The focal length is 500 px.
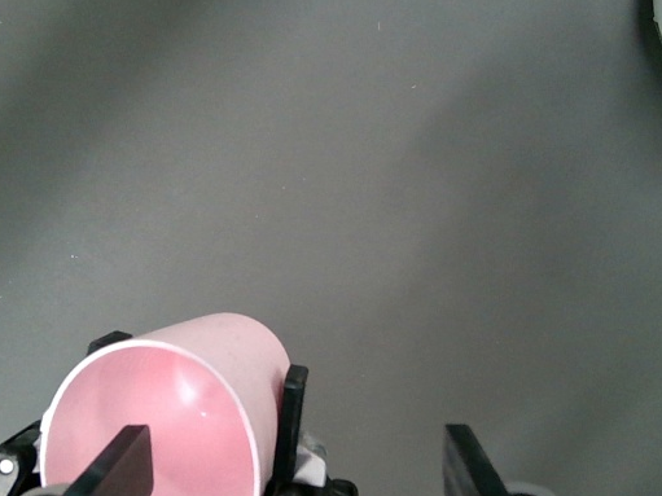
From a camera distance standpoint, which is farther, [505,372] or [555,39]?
[505,372]

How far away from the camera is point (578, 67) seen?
49.9cm

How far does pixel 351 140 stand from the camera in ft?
1.693

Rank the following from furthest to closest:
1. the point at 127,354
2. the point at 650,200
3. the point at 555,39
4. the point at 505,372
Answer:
the point at 505,372 → the point at 650,200 → the point at 555,39 → the point at 127,354

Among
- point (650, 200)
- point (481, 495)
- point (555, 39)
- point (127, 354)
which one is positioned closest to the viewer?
point (481, 495)

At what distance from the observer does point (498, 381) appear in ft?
1.951

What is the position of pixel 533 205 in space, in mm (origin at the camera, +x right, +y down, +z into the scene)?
(214, -45, 537)

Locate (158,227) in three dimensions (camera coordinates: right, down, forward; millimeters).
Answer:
(-186, -22, 539)

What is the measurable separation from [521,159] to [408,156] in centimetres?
11.7

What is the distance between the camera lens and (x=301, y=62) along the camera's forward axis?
0.495 meters

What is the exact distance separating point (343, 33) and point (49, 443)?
433mm

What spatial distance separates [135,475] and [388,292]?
1.451ft

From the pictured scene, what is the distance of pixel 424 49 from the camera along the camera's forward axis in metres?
0.493

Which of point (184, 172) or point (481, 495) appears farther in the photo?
point (184, 172)

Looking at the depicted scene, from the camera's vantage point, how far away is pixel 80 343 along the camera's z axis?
0.576m

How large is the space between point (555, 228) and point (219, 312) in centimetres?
38.1

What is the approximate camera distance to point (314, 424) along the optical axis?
1.993 feet

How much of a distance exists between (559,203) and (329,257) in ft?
0.821

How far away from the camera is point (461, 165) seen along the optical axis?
0.524m

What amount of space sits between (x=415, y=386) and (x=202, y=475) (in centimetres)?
41.6

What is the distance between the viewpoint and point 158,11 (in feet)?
1.578

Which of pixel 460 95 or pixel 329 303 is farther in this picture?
pixel 329 303

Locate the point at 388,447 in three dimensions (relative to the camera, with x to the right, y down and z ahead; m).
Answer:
(0.071, 0.250, 0.618)
